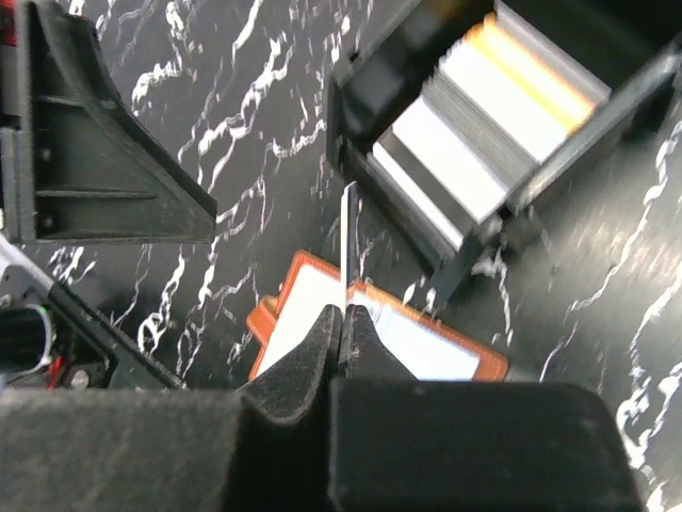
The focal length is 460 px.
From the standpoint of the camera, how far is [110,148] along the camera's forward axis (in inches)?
8.60

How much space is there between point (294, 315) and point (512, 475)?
291 mm

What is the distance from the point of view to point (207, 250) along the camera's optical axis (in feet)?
1.242

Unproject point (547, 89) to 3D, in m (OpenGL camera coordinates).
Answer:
(0.104, 0.084, -0.226)

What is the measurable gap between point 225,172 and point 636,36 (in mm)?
290

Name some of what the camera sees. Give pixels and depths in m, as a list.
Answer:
- card holder [427,347]: 0.269 m

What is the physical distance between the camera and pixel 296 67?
0.353 m

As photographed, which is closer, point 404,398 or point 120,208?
point 404,398

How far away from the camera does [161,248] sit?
0.405 m

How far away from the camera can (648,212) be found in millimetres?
231

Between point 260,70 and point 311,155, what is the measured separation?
0.297ft

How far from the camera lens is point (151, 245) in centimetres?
41.2

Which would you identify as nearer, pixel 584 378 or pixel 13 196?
pixel 13 196

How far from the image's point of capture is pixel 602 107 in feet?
0.581

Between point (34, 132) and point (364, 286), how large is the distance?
0.191 metres

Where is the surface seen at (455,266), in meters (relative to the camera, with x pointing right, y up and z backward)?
(0.056, -0.005, -0.222)

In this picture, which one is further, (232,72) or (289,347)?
(232,72)

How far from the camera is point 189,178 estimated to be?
25.3cm
